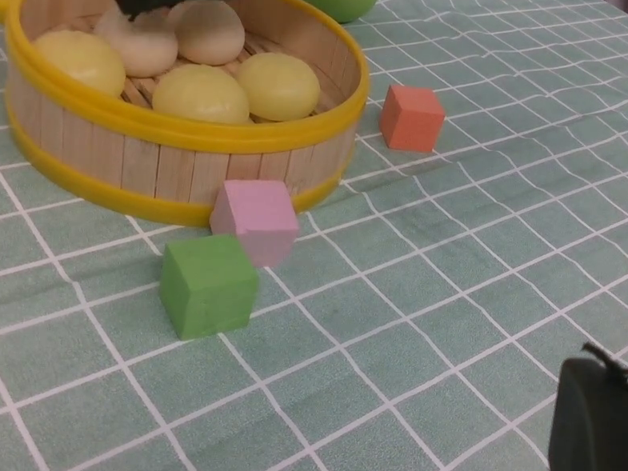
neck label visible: No.
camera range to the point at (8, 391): 12.0 inches.
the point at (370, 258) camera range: 16.7 inches.
